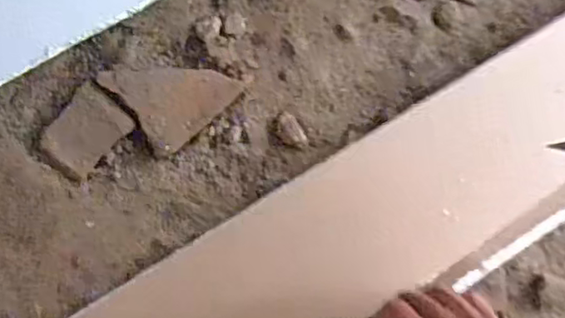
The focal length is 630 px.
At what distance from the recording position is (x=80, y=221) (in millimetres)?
390

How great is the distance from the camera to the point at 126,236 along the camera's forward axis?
40.2cm

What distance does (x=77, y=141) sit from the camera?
0.391m

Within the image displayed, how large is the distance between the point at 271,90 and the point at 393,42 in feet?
0.313

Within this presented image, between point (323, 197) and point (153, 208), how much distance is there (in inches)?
4.36

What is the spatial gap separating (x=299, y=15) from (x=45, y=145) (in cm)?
19.2

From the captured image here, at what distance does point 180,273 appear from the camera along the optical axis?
1.268ft

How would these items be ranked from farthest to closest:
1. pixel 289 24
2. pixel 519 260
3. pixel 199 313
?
1. pixel 519 260
2. pixel 289 24
3. pixel 199 313

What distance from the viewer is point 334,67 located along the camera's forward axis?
1.449 feet

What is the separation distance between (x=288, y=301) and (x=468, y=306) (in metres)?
0.107

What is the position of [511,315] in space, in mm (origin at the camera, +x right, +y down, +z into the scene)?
(164, 113, 480)

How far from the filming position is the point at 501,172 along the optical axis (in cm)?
43.9

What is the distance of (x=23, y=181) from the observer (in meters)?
0.380

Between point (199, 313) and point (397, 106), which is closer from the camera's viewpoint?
point (199, 313)

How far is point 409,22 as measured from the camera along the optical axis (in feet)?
1.501

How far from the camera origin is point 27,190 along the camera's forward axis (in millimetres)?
380

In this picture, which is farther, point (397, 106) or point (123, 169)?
point (397, 106)

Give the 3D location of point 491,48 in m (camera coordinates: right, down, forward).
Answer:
(0.149, -0.080, 0.474)

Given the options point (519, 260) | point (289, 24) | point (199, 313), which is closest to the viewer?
point (199, 313)

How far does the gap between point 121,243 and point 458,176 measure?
0.741ft

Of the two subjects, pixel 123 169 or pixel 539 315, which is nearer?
pixel 123 169

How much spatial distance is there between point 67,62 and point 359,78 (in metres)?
0.199

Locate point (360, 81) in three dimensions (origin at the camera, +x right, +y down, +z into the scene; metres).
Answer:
(0.054, -0.054, 0.449)
